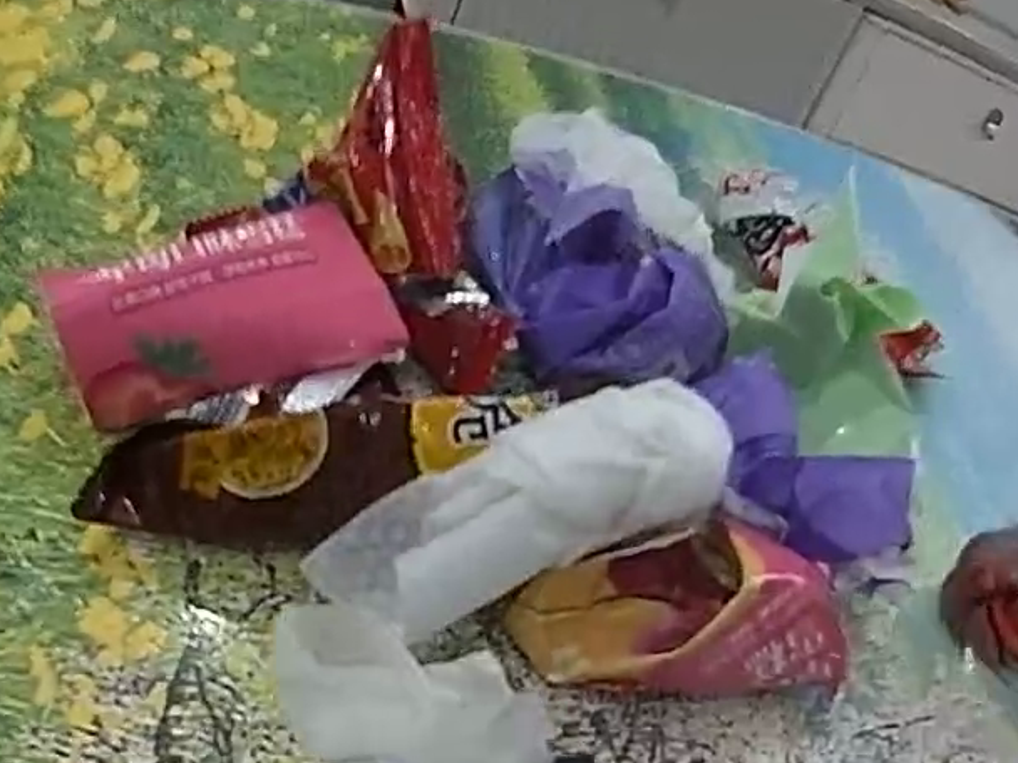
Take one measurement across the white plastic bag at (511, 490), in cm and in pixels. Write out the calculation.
Actual size: about 2.3 cm
Endpoints: (492, 446), (545, 567)
Size in the image = sqrt((545 - 492)^2 + (567 - 446)^2) = 132 px
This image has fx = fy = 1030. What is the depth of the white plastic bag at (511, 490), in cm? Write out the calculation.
Distance = focal length * actual size / size in the image = 1030 * 2.3 / 132 = 17.9 cm
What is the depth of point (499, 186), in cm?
27.8
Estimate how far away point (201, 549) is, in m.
0.196
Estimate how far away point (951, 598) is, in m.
0.250
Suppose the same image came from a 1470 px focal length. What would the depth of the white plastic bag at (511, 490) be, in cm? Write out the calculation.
Distance = focal length * actual size / size in the image = 1470 * 2.3 / 132 = 25.6 cm
